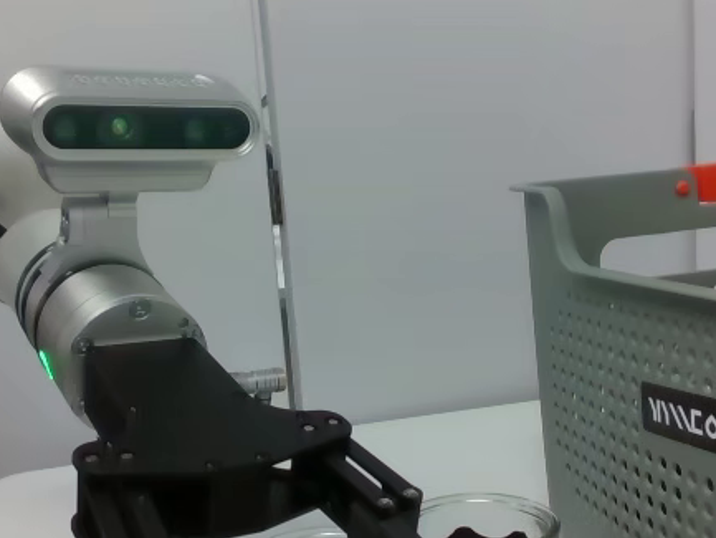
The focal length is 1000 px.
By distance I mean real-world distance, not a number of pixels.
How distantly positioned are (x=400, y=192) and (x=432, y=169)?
0.031 meters

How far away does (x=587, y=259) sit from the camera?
23.12 inches

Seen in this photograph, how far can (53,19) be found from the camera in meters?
0.731

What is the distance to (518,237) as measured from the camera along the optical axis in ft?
2.725

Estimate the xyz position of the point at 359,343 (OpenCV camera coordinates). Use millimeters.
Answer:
(1, 61, 812)

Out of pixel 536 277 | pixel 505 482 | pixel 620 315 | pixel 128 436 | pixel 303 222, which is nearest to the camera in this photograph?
pixel 128 436

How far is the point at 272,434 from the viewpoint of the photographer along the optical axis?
1.099 feet

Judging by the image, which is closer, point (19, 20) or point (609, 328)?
point (609, 328)

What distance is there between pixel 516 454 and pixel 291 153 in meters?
0.284

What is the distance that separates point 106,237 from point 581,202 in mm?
286

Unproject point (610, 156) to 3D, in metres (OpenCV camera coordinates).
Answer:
(0.208, -0.092, 0.838)

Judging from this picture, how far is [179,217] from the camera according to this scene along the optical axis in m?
0.770

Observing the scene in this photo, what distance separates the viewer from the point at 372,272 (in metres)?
0.807

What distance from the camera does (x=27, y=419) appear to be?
0.766m

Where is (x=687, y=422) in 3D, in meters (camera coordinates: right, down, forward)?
(0.135, 0.063, 0.418)

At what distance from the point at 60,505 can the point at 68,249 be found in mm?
316

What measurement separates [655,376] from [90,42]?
1.617ft

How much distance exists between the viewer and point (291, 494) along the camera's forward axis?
0.336 metres

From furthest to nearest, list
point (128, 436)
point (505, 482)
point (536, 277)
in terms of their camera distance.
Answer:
1. point (505, 482)
2. point (536, 277)
3. point (128, 436)

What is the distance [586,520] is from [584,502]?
0.010 meters

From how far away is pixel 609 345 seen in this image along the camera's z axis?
18.47 inches

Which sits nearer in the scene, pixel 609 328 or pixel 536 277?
pixel 609 328

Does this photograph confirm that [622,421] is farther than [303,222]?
No
